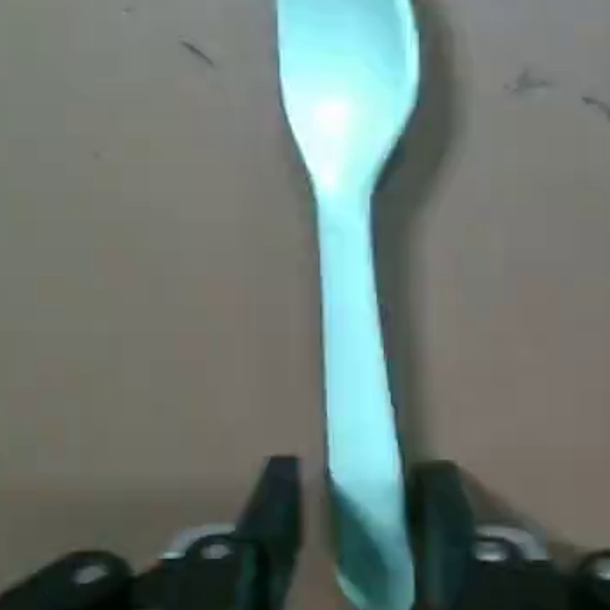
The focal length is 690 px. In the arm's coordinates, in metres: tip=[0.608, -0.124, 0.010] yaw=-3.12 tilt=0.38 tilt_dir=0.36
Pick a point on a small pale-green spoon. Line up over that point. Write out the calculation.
Small pale-green spoon: pixel (347, 105)
Going straight down, the gripper lands at: (369, 490)
Offset right in the image ~ 0.001 m
Offset up in the image ~ 0.085 m
Image right, in the arm's axes = (cos(yaw), sin(yaw)) = (cos(-3.12), sin(-3.12)) = (-1.000, -0.022)
Image up, in the arm's axes = (-sin(yaw), cos(yaw)) = (0.022, -1.000)
Move = offset right * image right + offset up * image up = 0.001 * (-1.000, -0.022) + 0.085 * (0.022, -1.000) = (0.001, -0.085) m
Goal = tip + move = (0.608, -0.124) + (0.001, -0.085) = (0.609, -0.209) m
Distance to move = sqrt(0.001**2 + (-0.085)**2) = 0.085 m
Lined up already (within 0.02 m)? 0.085 >= 0.02, so no
